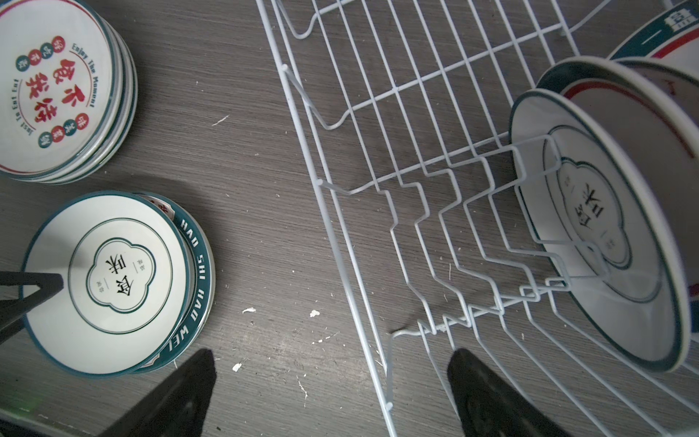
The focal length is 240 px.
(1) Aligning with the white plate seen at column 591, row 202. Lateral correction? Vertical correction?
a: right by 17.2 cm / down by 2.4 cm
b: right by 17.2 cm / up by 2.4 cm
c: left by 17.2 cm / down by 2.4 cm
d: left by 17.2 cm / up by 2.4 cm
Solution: b: right by 17.2 cm / up by 2.4 cm
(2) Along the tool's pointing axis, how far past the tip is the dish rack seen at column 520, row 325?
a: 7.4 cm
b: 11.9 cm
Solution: b: 11.9 cm
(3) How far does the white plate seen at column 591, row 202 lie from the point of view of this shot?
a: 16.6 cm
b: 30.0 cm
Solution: a: 16.6 cm
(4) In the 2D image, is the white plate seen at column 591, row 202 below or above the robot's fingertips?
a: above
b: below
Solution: a: above
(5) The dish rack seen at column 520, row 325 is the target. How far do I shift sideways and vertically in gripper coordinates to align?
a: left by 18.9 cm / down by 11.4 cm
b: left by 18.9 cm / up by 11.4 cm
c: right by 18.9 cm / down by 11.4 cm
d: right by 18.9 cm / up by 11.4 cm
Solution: c: right by 18.9 cm / down by 11.4 cm
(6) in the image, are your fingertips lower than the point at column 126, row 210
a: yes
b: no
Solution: a: yes
